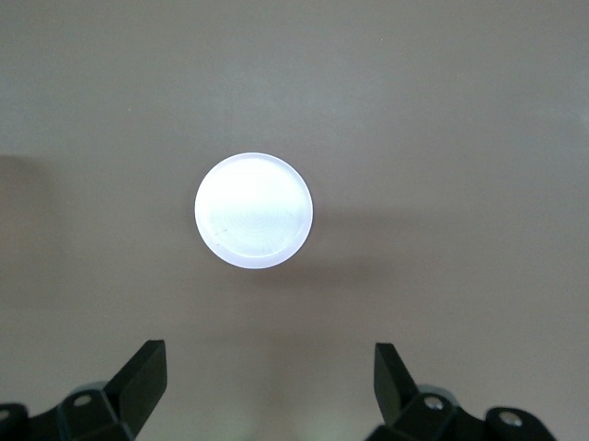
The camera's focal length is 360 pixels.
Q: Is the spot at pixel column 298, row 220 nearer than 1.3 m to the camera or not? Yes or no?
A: Yes.
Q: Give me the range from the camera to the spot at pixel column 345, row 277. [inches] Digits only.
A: 23.5
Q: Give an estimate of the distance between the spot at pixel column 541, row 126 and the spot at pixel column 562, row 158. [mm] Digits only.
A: 64
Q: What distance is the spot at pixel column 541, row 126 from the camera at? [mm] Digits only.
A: 554
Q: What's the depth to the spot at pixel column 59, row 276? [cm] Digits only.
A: 59.6
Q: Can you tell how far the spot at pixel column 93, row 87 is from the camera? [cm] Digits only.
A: 54.3
